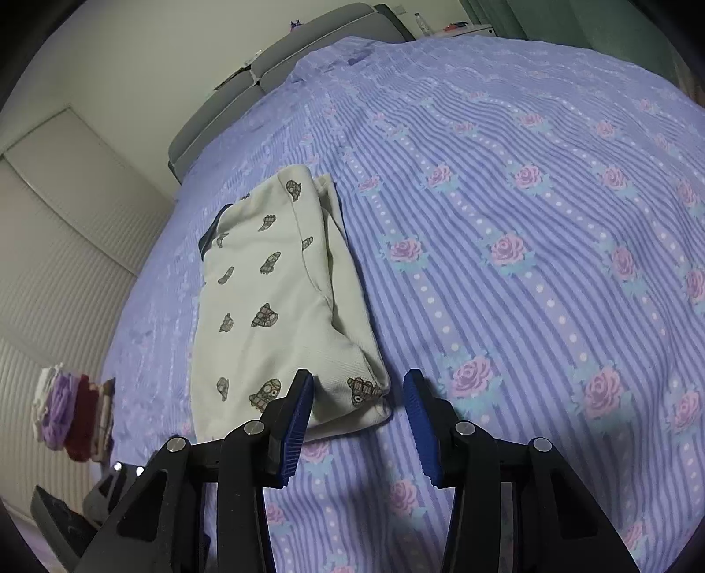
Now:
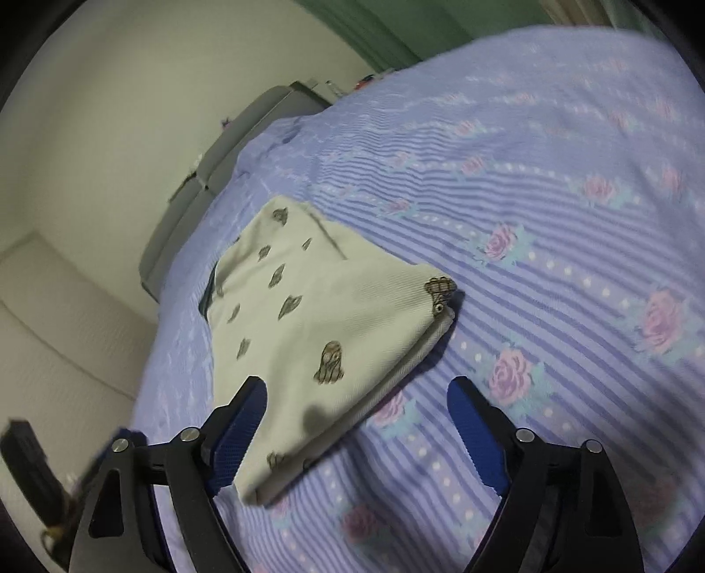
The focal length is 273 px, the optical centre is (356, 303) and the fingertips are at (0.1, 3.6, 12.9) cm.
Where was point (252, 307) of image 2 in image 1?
[241, 283]
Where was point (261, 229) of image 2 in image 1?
[271, 196]
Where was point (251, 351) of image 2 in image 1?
[230, 335]
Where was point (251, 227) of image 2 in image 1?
[262, 189]
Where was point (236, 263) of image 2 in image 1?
[240, 220]
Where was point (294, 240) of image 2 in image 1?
[297, 229]
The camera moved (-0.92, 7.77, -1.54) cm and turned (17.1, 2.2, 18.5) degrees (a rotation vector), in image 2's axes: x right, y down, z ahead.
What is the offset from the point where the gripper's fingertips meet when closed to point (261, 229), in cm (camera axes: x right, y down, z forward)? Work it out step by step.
Same point in image 1: (271, 196)
Lens distortion: small
Corrected for the turn = (271, 196) rotated by (-17.1, -2.2, -18.5) degrees = (248, 312)
Disparity in y = 312 - 229 = 83 px
Pixels from centre = 312 - 303 = 9 px
Depth = (focal length * move down - pixels from centre * move ahead) / disparity = (273 * 7.77 - 9 * (-1.54)) / 83 = (2121.21 - (-13.86)) / 83 = 2135.07 / 83 = 25.7 cm
Right of the camera ~ -9.6 cm
Down from the camera ~ -7.5 cm
Offset = (right, down, depth) - fingertips = (-9.6, -7.5, 25.7) - (0.1, 3.6, 12.9) = (-9.7, -11.1, 12.8) cm
Is that point where the fingertips would close? no
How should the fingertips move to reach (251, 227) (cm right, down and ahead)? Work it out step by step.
Same point in image 1: (262, 189)
Lens distortion: noticeable, but triangulation still works here
Corrected for the turn = (262, 189) rotated by (-17.1, -2.2, -18.5) degrees = (239, 309)
Disparity in y = 309 - 227 = 82 px
Pixels from centre = 309 - 303 = 6 px
Depth = (focal length * move down - pixels from centre * move ahead) / disparity = (273 * 7.77 - 6 * (-1.54)) / 82 = (2121.21 - (-9.24)) / 82 = 2130.45 / 82 = 26.0 cm
Right of the camera ~ -10.8 cm
Down from the camera ~ -7.9 cm
Offset = (right, down, depth) - fingertips = (-10.8, -7.9, 26.0) - (0.1, 3.6, 12.9) = (-10.9, -11.5, 13.1) cm
Is that point where the fingertips would close? no
